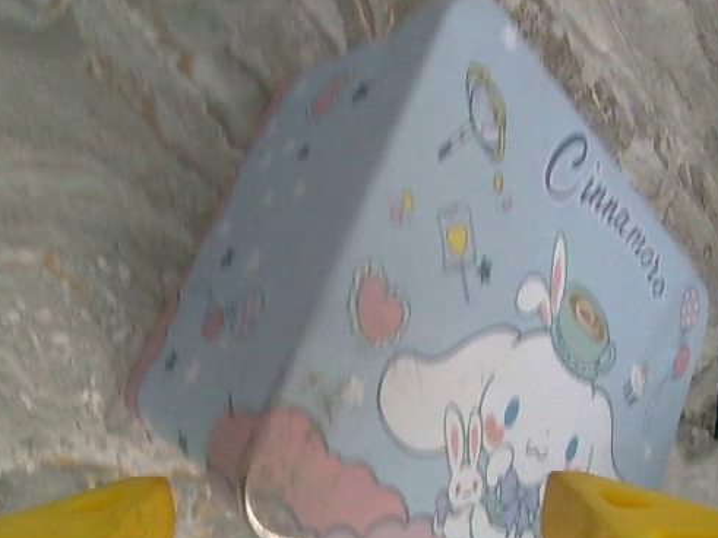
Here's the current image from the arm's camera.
<question>Who's farther from the camera here, the spot at pixel (465, 66) or the spot at pixel (588, 95)?</question>
<answer>spot at pixel (588, 95)</answer>
<question>Depth to the spot at pixel (549, 407), please. (Unit: mm) No need to be exact.</question>
<answer>162</answer>
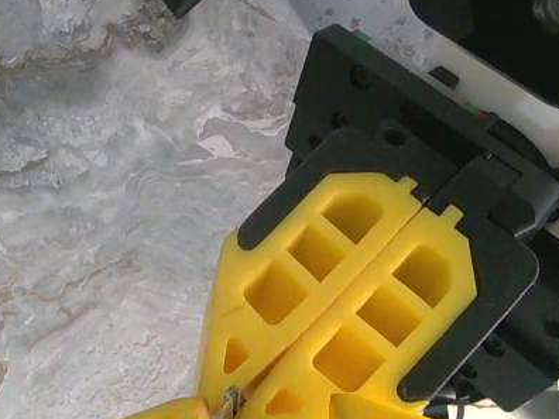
<question>Who's farther from the camera here, the spot at pixel (88, 313) or the spot at pixel (411, 181)?</question>
<answer>spot at pixel (88, 313)</answer>
<question>Depth to the spot at pixel (417, 164), please. (Unit: mm) No need to be exact.</question>
<answer>124</answer>
